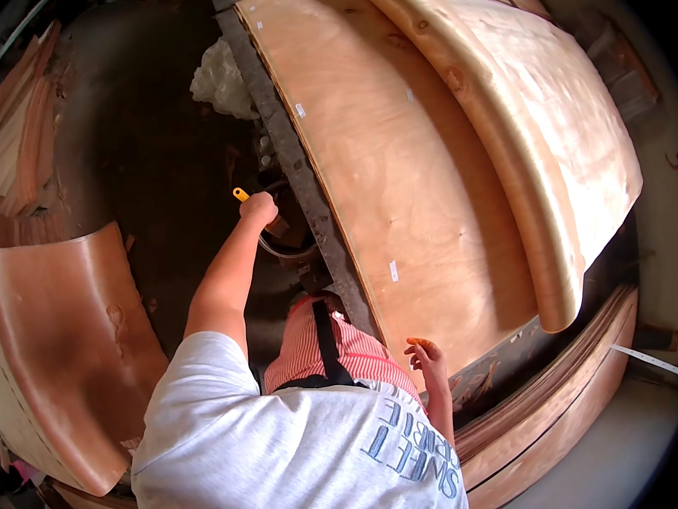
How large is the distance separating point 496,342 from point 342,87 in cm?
80.5

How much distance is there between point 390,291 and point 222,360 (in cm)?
41.2

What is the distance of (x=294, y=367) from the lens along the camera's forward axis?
43.0 cm

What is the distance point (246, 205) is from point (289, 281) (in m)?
0.76

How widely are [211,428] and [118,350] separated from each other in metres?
1.58

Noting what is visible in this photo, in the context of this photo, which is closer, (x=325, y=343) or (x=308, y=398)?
(x=308, y=398)

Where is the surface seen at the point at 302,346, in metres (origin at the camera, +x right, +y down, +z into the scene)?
(-0.069, 0.181, 0.487)

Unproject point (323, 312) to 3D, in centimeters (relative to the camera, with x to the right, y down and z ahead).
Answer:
(-3.4, 13.1, 57.7)

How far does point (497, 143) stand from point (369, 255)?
0.43 meters

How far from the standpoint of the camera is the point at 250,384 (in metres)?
0.22

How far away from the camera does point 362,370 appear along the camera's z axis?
390 mm

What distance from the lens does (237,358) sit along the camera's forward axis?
0.771ft

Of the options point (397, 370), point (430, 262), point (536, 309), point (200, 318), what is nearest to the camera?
point (200, 318)

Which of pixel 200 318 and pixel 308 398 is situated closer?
pixel 308 398

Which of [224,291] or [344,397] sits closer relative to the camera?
[344,397]

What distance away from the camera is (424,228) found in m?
0.57

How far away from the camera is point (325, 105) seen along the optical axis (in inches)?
20.77

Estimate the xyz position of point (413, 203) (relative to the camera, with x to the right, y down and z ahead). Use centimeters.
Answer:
(16.8, -11.3, 56.1)

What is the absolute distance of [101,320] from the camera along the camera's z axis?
104.2 cm

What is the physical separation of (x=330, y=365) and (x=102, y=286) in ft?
5.02

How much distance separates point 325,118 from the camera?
1.737 ft

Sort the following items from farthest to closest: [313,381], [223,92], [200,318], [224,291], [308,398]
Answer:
1. [223,92]
2. [313,381]
3. [224,291]
4. [200,318]
5. [308,398]

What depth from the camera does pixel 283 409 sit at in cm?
18.5
